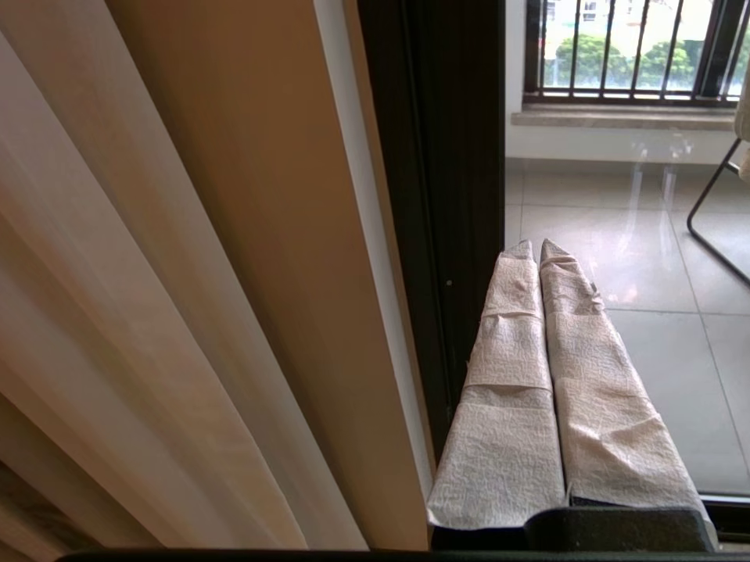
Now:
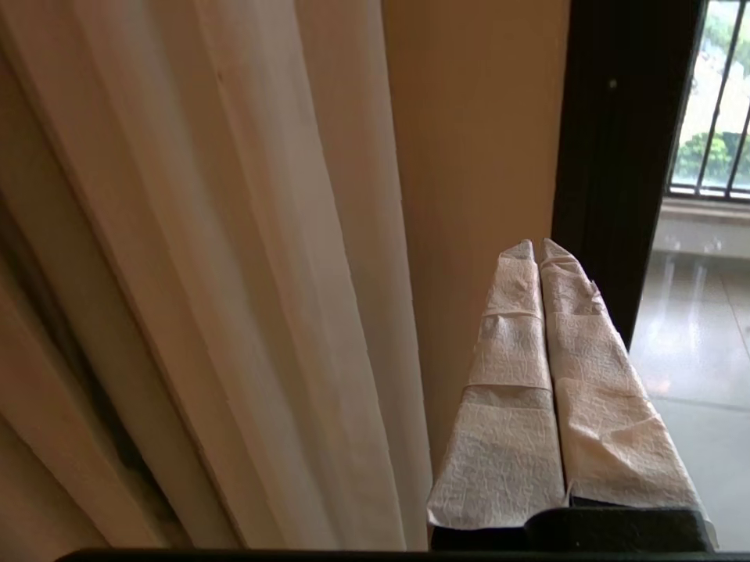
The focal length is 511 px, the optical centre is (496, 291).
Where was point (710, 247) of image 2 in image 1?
[649, 153]
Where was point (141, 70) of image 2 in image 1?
out of view
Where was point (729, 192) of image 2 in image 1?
[664, 95]
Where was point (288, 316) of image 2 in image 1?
out of view
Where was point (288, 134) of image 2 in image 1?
out of view
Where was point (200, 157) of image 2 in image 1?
out of view
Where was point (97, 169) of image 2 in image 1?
out of view
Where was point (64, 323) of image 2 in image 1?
out of view
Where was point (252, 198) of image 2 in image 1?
out of view
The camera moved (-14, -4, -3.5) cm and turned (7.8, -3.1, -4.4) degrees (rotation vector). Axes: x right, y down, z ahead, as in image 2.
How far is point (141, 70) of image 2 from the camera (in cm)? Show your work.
Match in image 1: out of view, so can't triangulate
Estimated depth ≈ 28.4 cm
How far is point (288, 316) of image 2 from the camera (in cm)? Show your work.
Match in image 1: out of view, so can't triangulate
Estimated depth ≈ 37.9 cm
